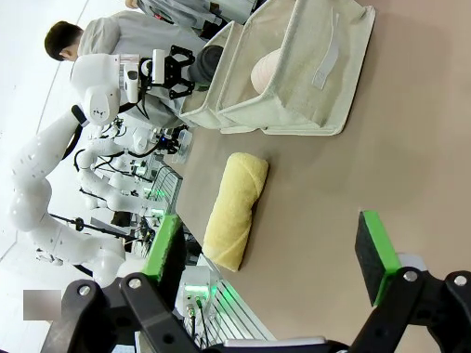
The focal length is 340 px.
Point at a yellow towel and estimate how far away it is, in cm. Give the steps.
Location: (234, 208)
Edge pixels: (218, 265), (251, 154)
Apparent span = sqrt((251 - 218)^2 + (265 - 154)^2) = 116 px
True span: about 21.5 cm
Depth = focal length * true span / apparent span = 340 * 21.5 / 116 = 63.0 cm
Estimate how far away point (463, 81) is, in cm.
31.6
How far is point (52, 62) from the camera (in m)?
4.13
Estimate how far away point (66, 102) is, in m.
4.28
